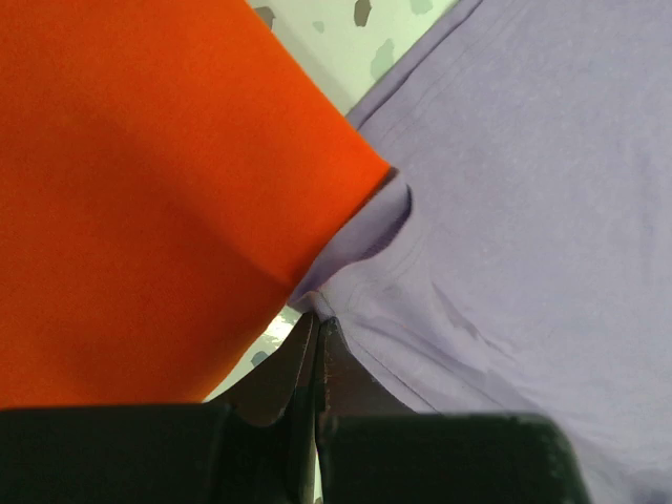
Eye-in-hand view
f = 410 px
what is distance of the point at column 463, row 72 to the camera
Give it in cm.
about 22.2 cm
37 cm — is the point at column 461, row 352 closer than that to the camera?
yep
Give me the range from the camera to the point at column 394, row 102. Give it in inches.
about 8.4 in
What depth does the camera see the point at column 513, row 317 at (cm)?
about 30.0 cm
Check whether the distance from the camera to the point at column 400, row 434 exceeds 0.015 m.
yep
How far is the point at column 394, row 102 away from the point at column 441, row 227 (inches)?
about 3.2 in
